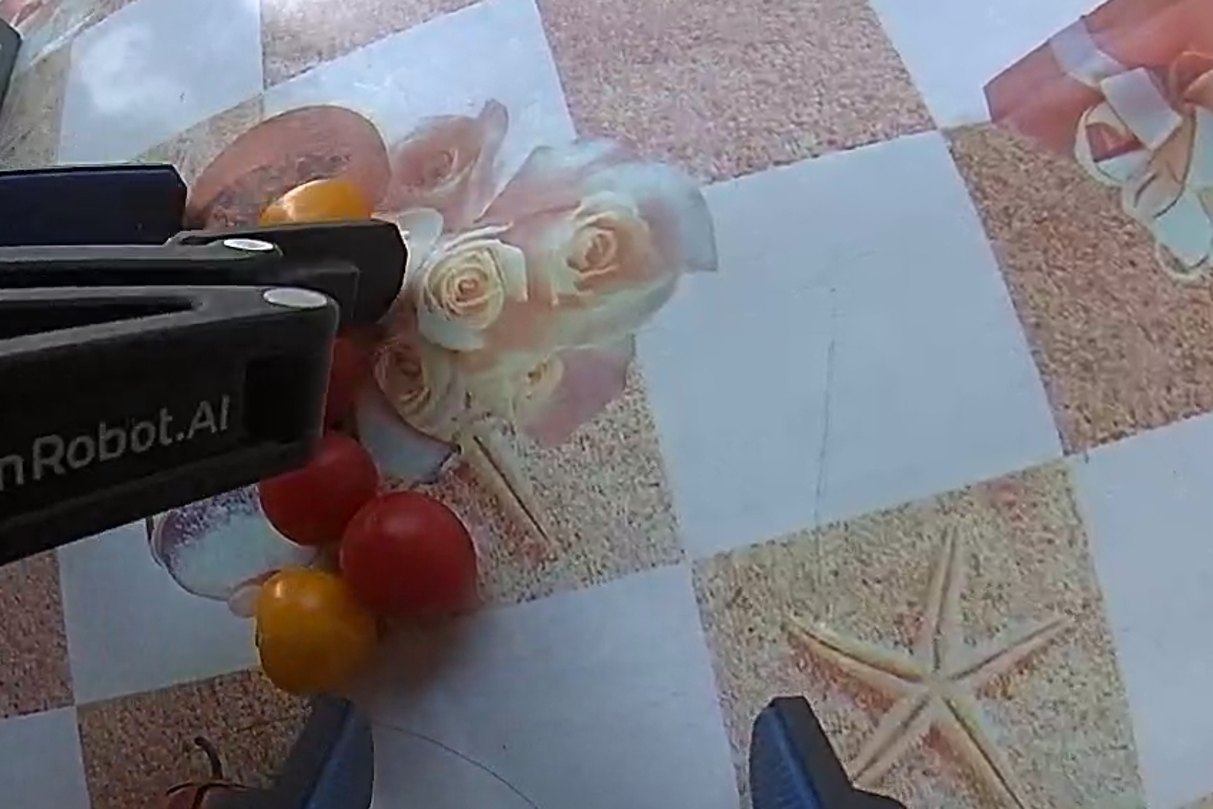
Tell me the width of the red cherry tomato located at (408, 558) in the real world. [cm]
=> Roughly 2.1 cm.
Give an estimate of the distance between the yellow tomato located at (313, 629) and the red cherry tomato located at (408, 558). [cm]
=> I get 2.0 cm.
